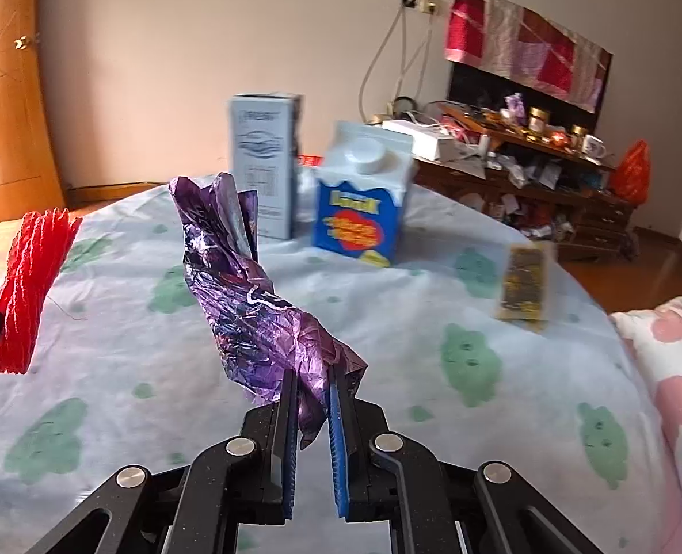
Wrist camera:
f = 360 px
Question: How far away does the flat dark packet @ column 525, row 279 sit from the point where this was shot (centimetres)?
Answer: roughly 28.9 centimetres

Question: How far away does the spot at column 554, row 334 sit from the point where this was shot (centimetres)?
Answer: roughly 25.3 centimetres

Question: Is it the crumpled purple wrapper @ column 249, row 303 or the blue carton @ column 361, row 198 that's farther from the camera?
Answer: the blue carton

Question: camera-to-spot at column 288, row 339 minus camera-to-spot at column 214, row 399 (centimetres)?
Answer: roughly -6.7 centimetres

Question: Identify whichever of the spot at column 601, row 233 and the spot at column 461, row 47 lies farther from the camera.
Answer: the spot at column 601, row 233

